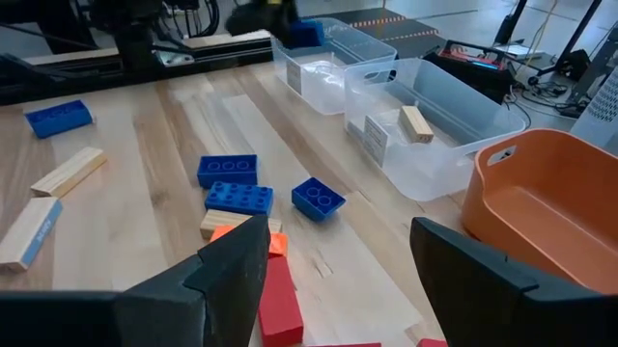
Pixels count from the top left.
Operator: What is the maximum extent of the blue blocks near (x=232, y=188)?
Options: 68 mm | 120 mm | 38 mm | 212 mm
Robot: 68 mm
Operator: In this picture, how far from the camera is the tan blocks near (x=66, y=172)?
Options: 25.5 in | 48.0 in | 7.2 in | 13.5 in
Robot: 13.5 in
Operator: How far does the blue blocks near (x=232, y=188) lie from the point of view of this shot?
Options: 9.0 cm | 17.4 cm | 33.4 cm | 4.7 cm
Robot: 33.4 cm
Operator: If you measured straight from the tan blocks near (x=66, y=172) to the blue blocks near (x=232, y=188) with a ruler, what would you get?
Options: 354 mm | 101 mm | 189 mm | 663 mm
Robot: 189 mm
